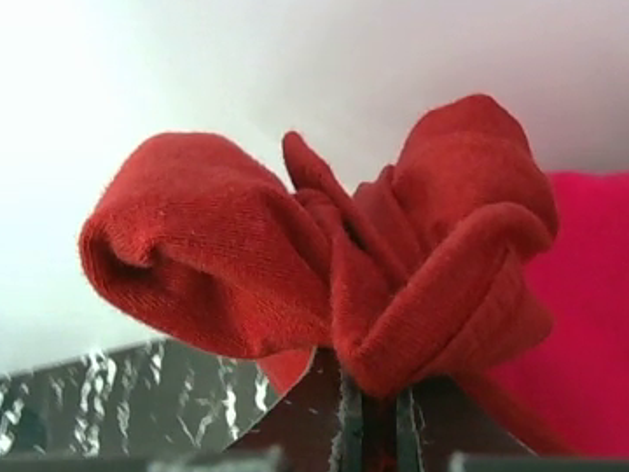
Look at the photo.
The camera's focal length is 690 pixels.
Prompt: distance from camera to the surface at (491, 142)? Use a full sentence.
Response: The surface at (491, 142) sits 0.137m from the camera.

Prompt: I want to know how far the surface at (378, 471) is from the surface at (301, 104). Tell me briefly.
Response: Straight-line distance, the surface at (378, 471) to the surface at (301, 104): 0.291m.

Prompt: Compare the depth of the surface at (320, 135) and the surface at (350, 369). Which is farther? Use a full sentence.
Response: As for the surface at (320, 135) and the surface at (350, 369), the farther away is the surface at (320, 135).

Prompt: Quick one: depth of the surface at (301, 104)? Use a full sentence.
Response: From the look of it, the surface at (301, 104) is 0.365m from the camera.

